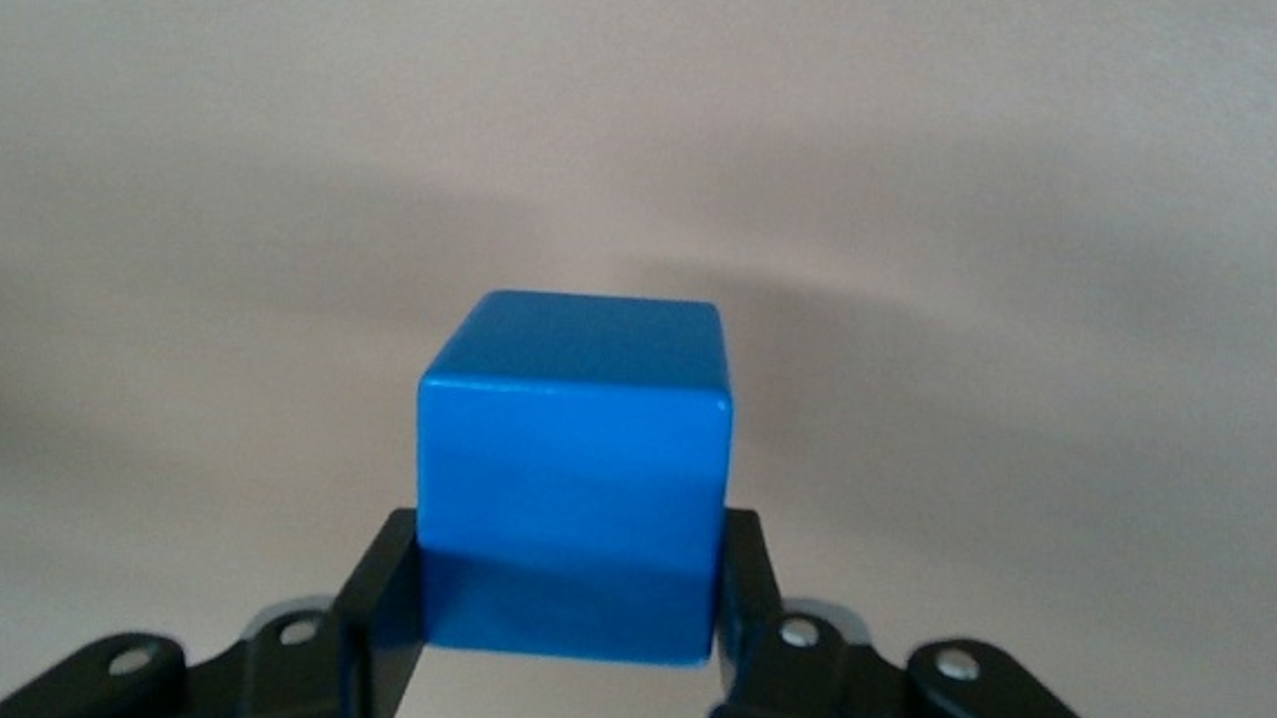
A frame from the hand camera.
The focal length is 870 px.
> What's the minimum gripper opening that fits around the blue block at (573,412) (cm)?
4.9 centimetres.
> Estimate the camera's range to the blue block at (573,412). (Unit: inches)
5.3 inches.
